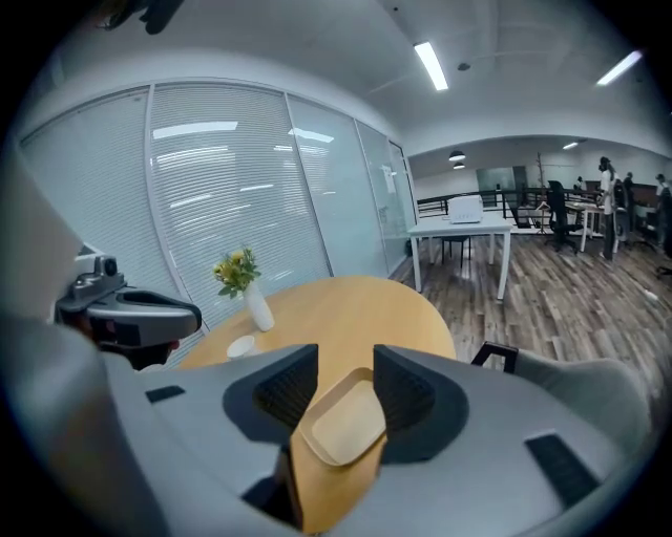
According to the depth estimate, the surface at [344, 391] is 26 centimeters from the camera.
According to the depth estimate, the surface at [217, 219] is 77 centimeters from the camera.
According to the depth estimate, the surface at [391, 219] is 251 centimeters from the camera.
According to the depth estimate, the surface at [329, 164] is 141 centimeters from the camera.
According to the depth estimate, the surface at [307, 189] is 124 centimeters from the camera.
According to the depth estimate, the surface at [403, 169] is 315 centimeters from the camera.
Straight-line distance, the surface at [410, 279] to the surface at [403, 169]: 263 centimeters.
